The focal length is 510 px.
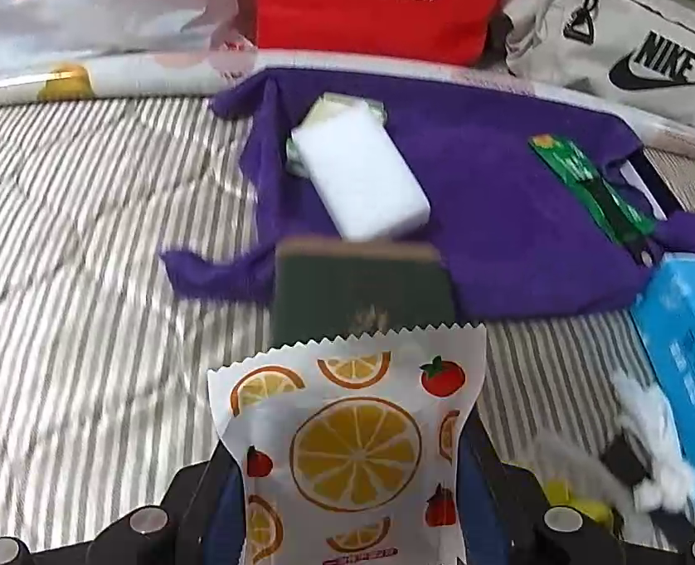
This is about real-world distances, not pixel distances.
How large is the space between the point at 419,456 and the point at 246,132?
31.7 centimetres

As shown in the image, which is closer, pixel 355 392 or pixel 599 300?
pixel 355 392

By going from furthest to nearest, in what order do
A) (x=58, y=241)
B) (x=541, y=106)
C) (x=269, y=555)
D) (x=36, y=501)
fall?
(x=541, y=106) > (x=58, y=241) > (x=36, y=501) > (x=269, y=555)

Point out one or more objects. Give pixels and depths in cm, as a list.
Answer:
- white sponge (363, 174): 27.8 cm
- dark green box (363, 290): 21.1 cm
- striped bed (31, 315): 24.5 cm
- purple cloth (488, 182): 37.0 cm
- fruit-printed packet (355, 448): 10.5 cm

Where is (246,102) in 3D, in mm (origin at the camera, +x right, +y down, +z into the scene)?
(-76, -136, 365)

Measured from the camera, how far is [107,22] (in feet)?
1.099

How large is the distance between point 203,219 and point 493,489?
26.5 centimetres

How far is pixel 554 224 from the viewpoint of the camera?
1.156ft

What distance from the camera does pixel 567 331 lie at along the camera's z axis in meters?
0.297

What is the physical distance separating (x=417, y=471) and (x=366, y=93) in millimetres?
339

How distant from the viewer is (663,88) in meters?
0.450

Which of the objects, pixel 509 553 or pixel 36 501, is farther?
pixel 36 501

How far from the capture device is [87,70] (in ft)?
1.145

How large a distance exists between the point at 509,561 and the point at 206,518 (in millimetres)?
50

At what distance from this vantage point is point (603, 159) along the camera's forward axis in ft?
1.337

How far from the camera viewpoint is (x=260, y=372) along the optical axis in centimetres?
10.4

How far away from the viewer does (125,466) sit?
207 mm

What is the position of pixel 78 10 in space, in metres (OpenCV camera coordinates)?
(-0.210, -0.213, 0.317)
